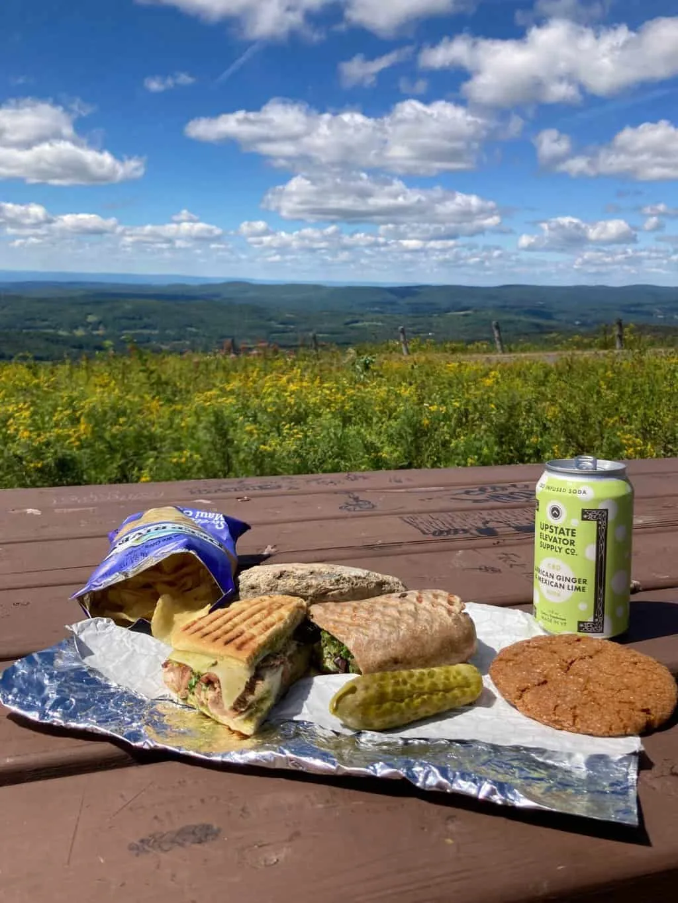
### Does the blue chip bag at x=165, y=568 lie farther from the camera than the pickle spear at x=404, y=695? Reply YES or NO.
YES

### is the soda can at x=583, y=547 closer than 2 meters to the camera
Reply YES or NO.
YES

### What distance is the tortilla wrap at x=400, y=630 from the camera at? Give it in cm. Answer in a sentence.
The camera is separated from the tortilla wrap at x=400, y=630 by 77.9 centimeters.

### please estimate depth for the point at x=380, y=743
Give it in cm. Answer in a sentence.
In this image, the depth of the point at x=380, y=743 is roughly 70.3 centimeters.

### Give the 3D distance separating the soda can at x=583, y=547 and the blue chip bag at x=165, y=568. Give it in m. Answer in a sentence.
Measured in 3D, the distance from the soda can at x=583, y=547 to the blue chip bag at x=165, y=568 is 0.313 meters.

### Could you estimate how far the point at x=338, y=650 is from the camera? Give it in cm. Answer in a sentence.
Measured from the camera, the point at x=338, y=650 is 78.0 centimeters away.

